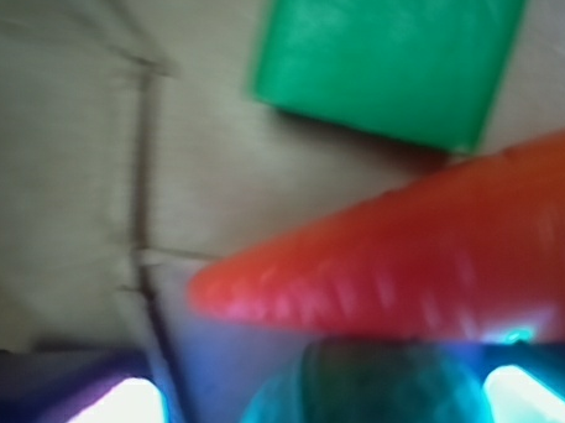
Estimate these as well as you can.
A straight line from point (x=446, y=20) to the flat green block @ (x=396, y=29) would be six millimetres long.
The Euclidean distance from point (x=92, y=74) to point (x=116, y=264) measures twenty-nine millimetres.
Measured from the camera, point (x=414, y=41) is forty-eight millimetres away.
